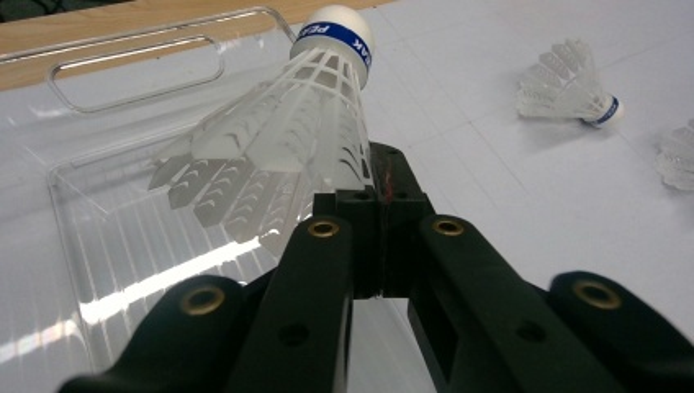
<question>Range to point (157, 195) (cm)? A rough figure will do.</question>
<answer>Approx. 22 cm.</answer>
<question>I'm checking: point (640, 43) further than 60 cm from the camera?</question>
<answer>No.</answer>
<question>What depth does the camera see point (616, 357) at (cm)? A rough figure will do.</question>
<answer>Approx. 5 cm.</answer>
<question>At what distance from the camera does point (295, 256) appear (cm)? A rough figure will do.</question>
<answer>Approx. 7 cm.</answer>
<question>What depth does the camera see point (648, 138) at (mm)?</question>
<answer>Approx. 306 mm.</answer>
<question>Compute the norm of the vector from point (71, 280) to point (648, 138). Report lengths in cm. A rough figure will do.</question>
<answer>Approx. 44 cm.</answer>
